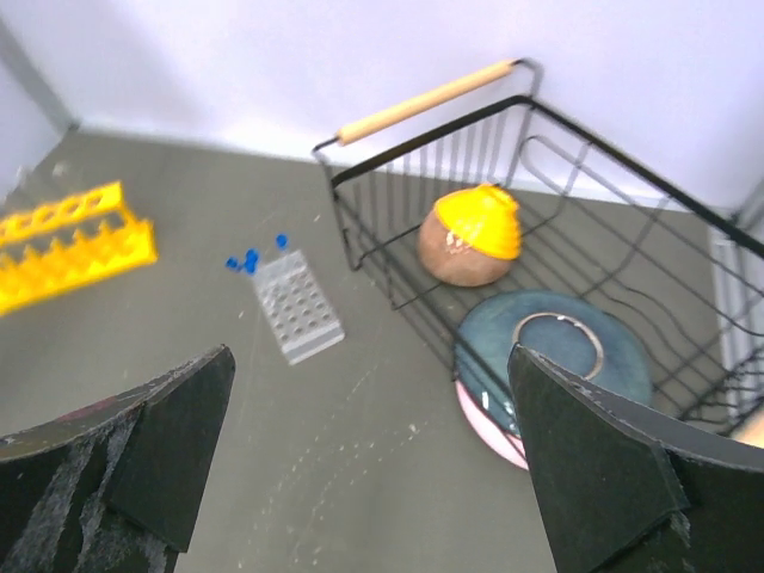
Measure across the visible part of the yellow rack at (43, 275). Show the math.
Real size ≈ 12.1 cm
Edges: (53, 203), (82, 286)
Apparent size = sqrt((82 - 53)^2 + (286 - 203)^2) = 88 px
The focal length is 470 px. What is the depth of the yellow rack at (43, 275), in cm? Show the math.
Distance = focal length * real size / apparent size = 470 * 12.1 / 88 = 64.6 cm
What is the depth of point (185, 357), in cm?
59.5
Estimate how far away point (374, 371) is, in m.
0.56
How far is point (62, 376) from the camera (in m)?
0.59
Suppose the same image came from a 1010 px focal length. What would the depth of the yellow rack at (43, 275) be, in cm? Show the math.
Distance = focal length * real size / apparent size = 1010 * 12.1 / 88 = 138.9 cm
